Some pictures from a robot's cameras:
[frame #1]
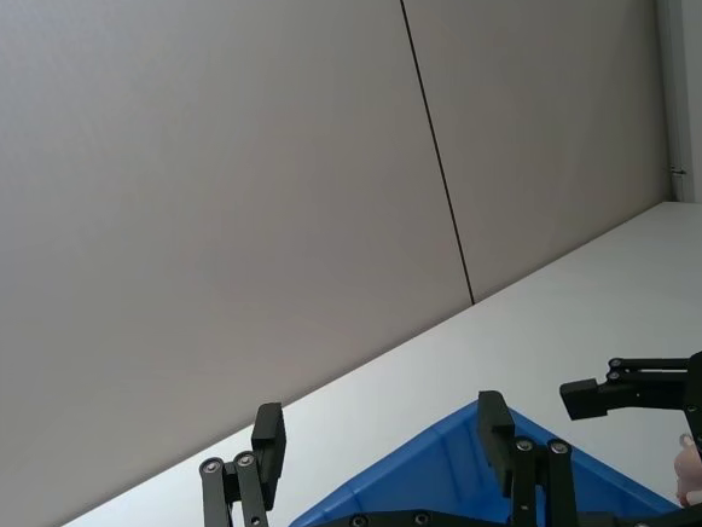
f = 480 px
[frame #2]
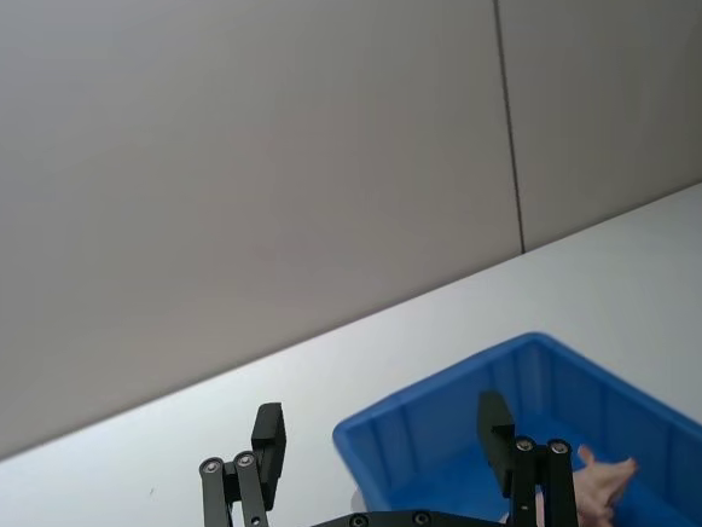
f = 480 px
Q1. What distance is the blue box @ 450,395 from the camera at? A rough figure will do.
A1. 33 cm

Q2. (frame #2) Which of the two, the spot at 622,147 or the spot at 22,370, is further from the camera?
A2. the spot at 622,147

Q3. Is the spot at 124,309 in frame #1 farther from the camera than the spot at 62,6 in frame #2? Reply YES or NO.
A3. YES

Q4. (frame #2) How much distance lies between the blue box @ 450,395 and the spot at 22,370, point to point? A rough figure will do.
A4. 41 cm

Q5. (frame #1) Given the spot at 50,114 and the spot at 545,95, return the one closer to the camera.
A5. the spot at 50,114

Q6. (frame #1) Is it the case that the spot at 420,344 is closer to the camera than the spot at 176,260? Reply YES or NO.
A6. NO

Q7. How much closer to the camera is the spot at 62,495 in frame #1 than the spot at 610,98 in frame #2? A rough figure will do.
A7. 15 cm

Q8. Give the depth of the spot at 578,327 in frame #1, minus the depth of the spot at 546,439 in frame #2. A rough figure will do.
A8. 18 cm

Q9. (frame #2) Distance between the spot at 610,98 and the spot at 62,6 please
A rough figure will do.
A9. 63 cm

